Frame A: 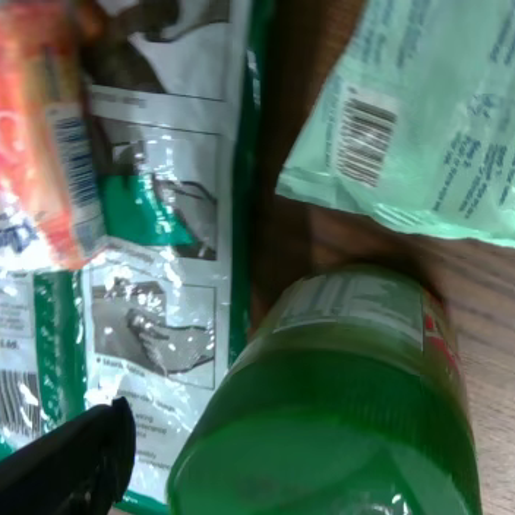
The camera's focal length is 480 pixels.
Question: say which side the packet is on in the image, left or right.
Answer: Right.

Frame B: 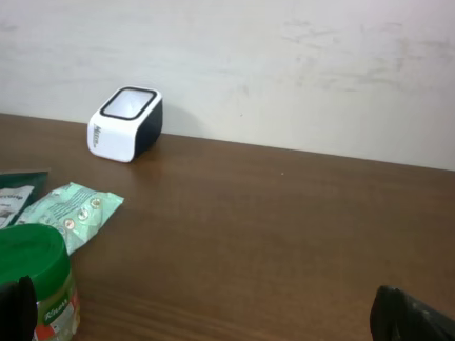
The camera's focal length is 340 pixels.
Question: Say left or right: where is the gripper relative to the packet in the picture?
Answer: Right.

